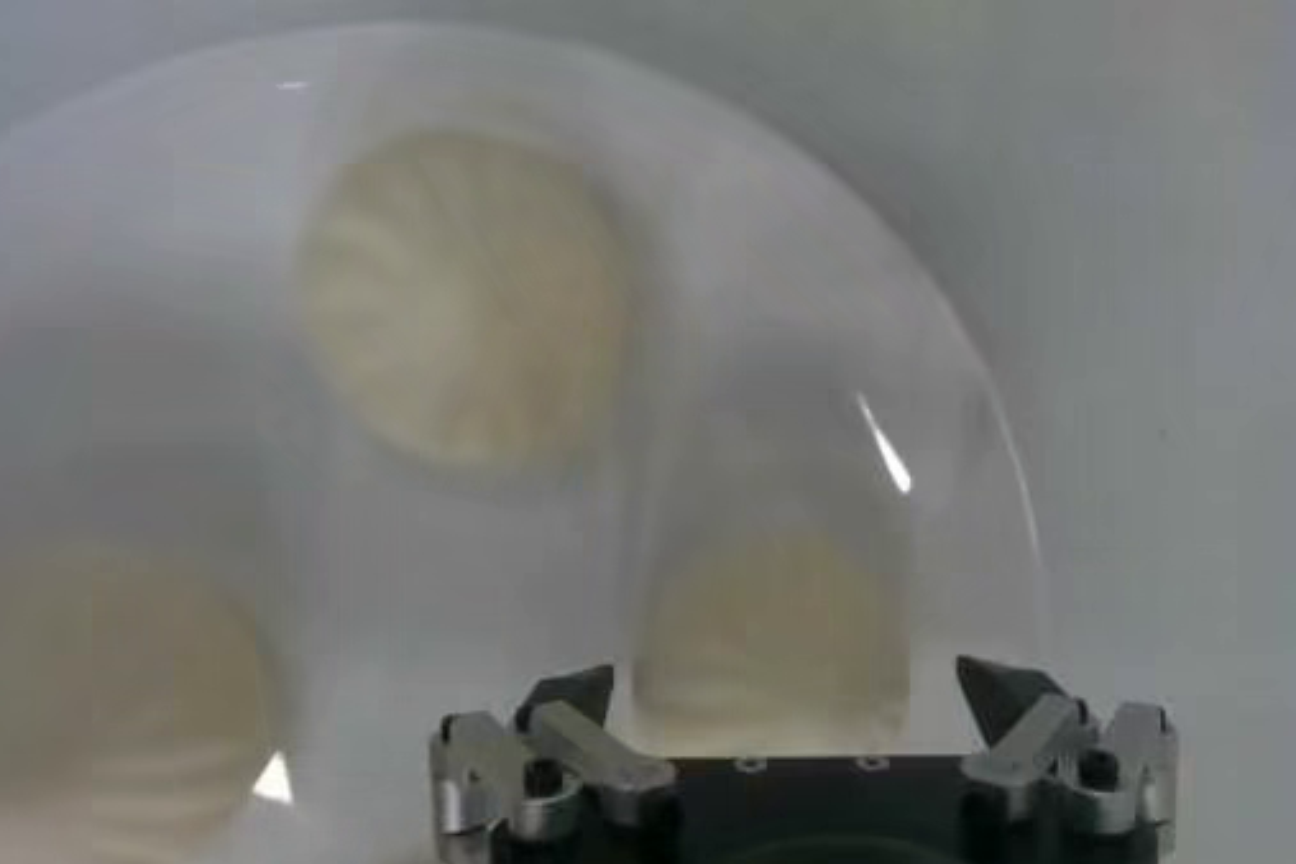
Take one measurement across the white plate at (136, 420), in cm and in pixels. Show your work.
Real size ≈ 22.4 cm
Edges: (115, 537), (939, 295)
Size in the image = √((939 − 115)² + (537 − 295)²) = 859 px
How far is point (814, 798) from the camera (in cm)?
15.2
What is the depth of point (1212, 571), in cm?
30.3
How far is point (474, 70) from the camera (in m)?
0.207
